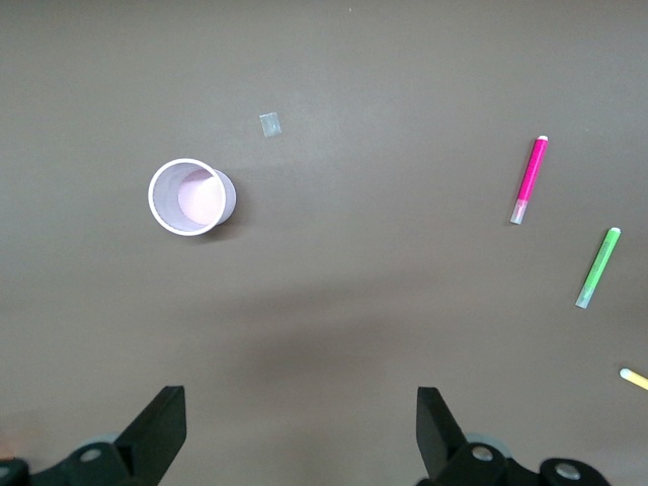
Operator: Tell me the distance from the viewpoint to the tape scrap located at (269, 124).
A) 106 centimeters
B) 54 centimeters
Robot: B)
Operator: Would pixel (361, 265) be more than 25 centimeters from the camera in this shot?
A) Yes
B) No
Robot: A)
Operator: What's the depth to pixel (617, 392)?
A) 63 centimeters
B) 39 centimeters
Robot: A)
